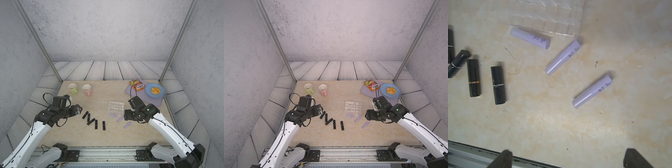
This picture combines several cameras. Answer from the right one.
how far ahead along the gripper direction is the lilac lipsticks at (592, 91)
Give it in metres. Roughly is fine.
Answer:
around 0.15 metres
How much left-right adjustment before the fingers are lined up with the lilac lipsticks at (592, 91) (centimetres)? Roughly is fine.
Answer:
right: 4 centimetres
